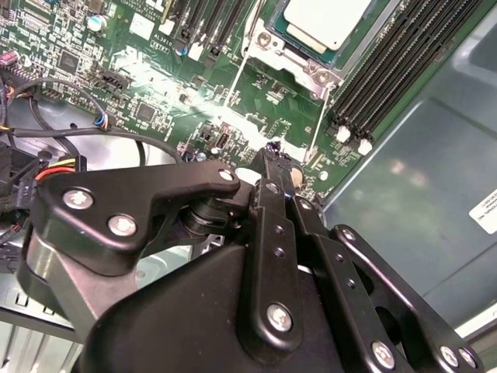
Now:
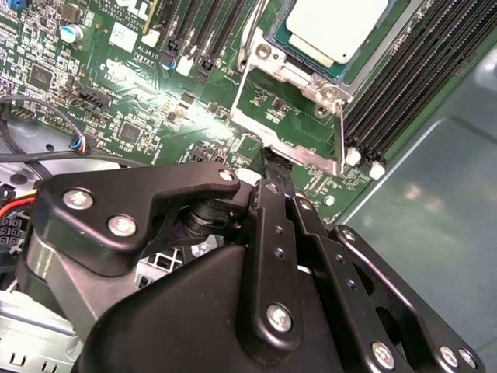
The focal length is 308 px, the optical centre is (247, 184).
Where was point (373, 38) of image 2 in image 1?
[361, 28]
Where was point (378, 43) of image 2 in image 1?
[365, 32]
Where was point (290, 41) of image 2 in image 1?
[288, 30]
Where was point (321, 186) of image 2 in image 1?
[315, 163]
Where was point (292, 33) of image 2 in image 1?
[289, 23]
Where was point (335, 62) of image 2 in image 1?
[327, 48]
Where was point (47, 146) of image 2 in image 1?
[71, 125]
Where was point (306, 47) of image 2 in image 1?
[302, 35]
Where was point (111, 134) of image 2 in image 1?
[129, 113]
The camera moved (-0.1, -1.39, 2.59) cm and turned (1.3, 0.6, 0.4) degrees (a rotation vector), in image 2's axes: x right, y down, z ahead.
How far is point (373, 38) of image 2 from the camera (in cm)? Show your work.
Same point in image 1: (361, 28)
Lens distortion: small
Corrected for the turn = (361, 28) rotated by (-1.3, -0.6, -0.4) degrees = (355, 36)
Shift in x = 355 - 373 = -18 px
Pixels from centre = 355 - 247 = 108 px
Depth = (focal length * move right - pixels from centre * move ahead) / shift = (308 * (-0.1) - 108 * 2.59) / (-18) = (-30.8 - 279.72) / (-18) = -310.52 / (-18) = 17.3 cm
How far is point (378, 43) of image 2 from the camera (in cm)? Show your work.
Same point in image 1: (365, 32)
Lens distortion: small
Corrected for the turn = (365, 32) rotated by (-1.3, -0.6, -0.4) degrees = (359, 40)
Shift in x = 359 - 378 = -19 px
Pixels from centre = 359 - 247 = 112 px
Depth = (focal length * move right - pixels from centre * move ahead) / shift = (308 * (-0.1) - 112 * 2.59) / (-19) = (-30.8 - 290.08) / (-19) = -320.88 / (-19) = 16.9 cm
